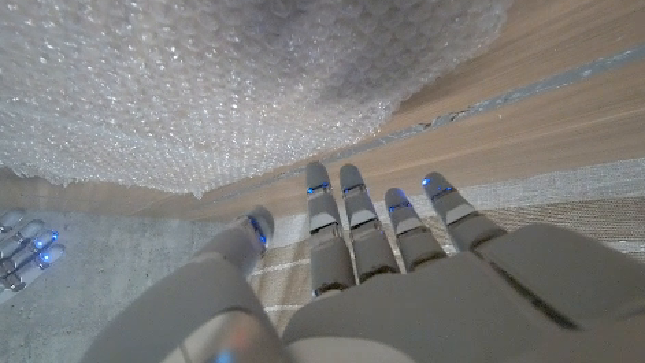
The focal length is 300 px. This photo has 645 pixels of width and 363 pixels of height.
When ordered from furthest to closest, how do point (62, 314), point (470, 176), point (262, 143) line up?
1. point (62, 314)
2. point (470, 176)
3. point (262, 143)

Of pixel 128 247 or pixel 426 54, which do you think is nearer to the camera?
pixel 426 54

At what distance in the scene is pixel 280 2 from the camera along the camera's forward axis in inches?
5.39

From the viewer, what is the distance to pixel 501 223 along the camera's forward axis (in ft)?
1.453

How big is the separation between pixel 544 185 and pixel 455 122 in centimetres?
24.5

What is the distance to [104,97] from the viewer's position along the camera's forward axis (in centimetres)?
21.0

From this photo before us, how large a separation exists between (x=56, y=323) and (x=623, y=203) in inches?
42.34

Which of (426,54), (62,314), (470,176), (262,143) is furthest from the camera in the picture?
(62,314)

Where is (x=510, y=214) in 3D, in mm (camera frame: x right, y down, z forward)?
(269, 44, 436)

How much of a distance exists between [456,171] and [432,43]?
0.914ft

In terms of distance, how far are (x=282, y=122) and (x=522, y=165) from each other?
30.3 centimetres

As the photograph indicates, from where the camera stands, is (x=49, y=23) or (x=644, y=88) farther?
(x=644, y=88)

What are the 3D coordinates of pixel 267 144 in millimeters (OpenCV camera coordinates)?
(-53, -32, 298)

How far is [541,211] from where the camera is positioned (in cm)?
40.8

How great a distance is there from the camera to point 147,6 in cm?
13.9

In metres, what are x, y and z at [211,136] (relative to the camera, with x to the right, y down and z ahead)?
(-0.100, -0.037, 0.276)

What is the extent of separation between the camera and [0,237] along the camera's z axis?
36.9 centimetres

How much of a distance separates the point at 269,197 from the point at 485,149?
0.392m

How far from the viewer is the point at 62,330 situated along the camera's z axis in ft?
2.317

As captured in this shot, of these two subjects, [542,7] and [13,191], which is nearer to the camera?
[542,7]

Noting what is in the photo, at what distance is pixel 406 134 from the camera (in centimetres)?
28.6

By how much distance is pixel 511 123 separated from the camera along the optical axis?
0.263 m
